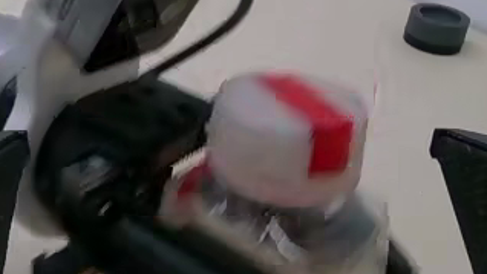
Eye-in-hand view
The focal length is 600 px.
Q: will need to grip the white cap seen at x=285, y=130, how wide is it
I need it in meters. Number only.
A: 0.038
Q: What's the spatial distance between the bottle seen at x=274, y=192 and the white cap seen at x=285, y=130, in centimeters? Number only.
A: 1.7
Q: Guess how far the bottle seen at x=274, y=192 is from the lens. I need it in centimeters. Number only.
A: 14.6
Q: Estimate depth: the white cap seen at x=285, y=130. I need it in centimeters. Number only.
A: 14.0
